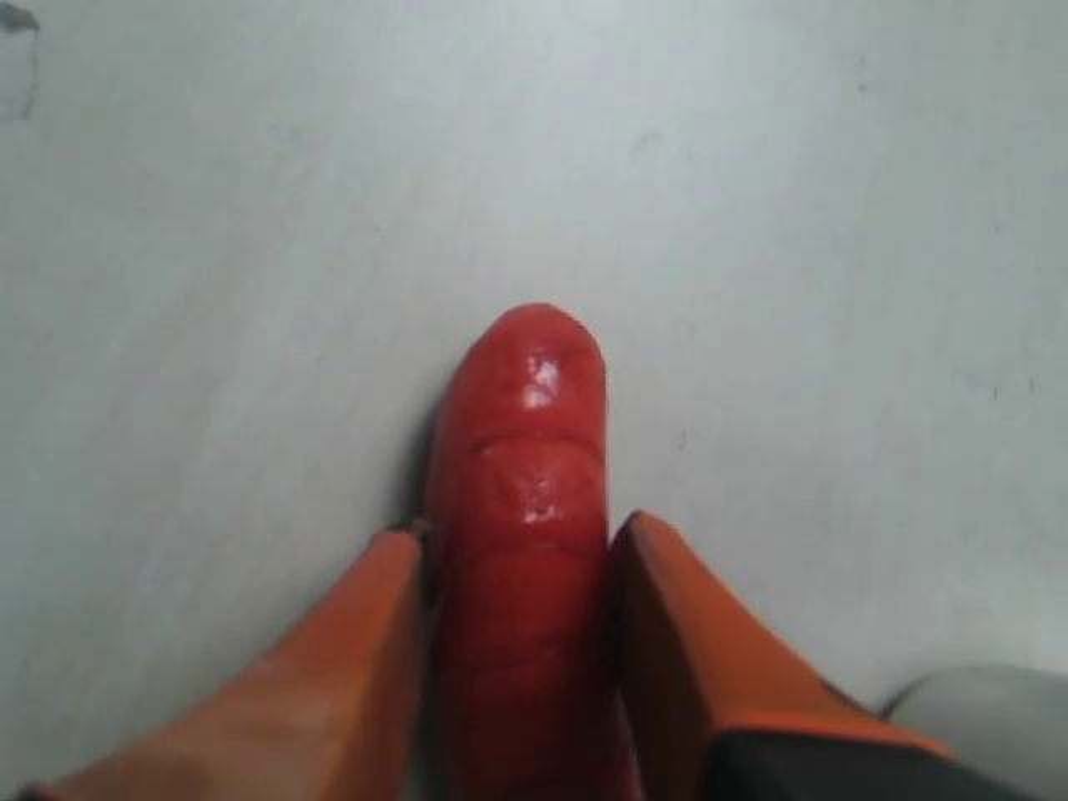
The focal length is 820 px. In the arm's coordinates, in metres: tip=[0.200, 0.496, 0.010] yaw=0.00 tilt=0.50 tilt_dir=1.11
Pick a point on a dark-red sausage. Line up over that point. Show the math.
Dark-red sausage: at (516, 501)
Going straight down, the gripper lands at: (527, 581)
Offset right in the image ~ -0.005 m
Offset up in the image ~ 0.012 m
Image right, in the arm's axes = (cos(yaw), sin(yaw)) = (cos(0.00), sin(0.00)) = (1.000, 0.000)
Image up, in the arm's axes = (-sin(yaw), cos(yaw)) = (0.000, 1.000)
Move = offset right * image right + offset up * image up = -0.005 * (1.000, 0.000) + 0.012 * (0.000, 1.000) = (-0.005, 0.012) m
New position = tip + move = (0.200, 0.496) + (-0.005, 0.012) = (0.195, 0.508) m
Length of the move = sqrt((-0.005)**2 + 0.012**2) = 0.013 m
Already lined up (within 0.02 m)? 0.013 < 0.02, so yes
